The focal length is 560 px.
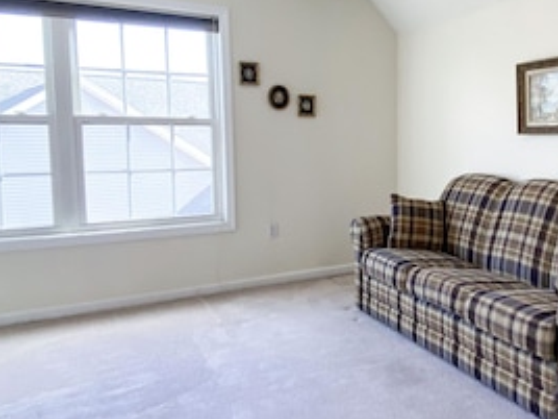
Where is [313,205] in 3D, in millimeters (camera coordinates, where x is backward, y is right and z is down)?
(-4646, 335, -43)

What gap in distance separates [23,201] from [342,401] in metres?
2.56

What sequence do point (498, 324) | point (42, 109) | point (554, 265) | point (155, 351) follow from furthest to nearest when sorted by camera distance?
point (42, 109)
point (155, 351)
point (554, 265)
point (498, 324)

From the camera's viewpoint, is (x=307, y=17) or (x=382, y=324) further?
(x=307, y=17)

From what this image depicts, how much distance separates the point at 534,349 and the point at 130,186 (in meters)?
3.03

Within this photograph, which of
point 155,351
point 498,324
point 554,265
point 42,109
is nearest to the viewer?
point 498,324

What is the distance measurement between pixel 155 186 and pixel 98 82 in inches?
31.2

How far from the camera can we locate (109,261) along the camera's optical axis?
4203 mm

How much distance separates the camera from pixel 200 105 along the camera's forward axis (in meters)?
4.37

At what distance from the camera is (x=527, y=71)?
10.6 feet

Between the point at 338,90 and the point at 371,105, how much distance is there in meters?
0.34

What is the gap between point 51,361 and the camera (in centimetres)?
335

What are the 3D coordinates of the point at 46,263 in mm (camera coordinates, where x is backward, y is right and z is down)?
(-4072, -1408, 333)

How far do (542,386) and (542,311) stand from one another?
31cm

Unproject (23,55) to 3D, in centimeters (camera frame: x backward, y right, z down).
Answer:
(-397, -153, -99)

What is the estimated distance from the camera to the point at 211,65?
435 cm

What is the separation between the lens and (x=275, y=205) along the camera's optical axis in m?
4.54

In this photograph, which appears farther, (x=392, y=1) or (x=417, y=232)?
(x=392, y=1)

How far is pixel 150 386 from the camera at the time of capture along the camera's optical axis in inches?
115

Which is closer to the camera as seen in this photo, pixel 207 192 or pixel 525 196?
pixel 525 196

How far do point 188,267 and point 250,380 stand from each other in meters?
1.64

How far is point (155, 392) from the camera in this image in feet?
9.38

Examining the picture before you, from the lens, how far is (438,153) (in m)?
4.30
